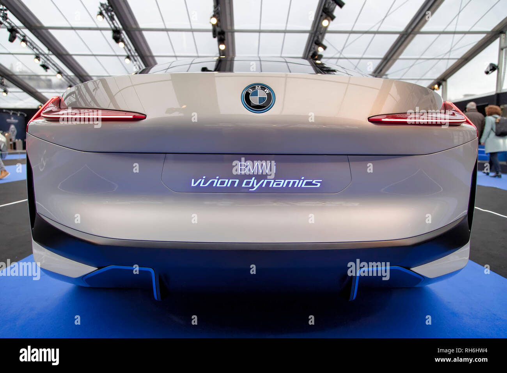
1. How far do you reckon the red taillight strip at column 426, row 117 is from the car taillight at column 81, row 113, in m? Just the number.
1.32
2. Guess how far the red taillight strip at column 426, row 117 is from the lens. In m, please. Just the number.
1.33
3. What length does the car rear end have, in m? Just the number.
1.67
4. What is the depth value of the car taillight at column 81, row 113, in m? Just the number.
1.32
